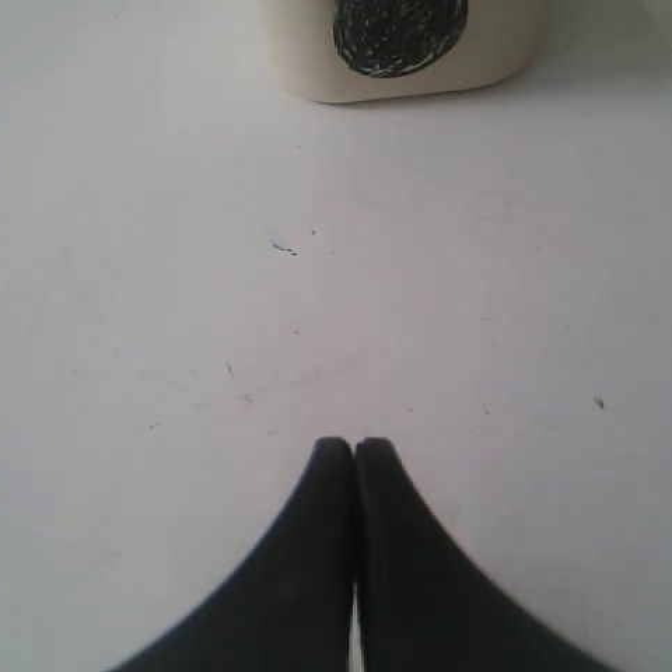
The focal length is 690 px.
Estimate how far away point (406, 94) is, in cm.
35.8
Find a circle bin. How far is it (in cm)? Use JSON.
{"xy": [389, 48], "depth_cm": 33.2}
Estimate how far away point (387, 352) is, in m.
0.263
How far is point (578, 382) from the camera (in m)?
0.248
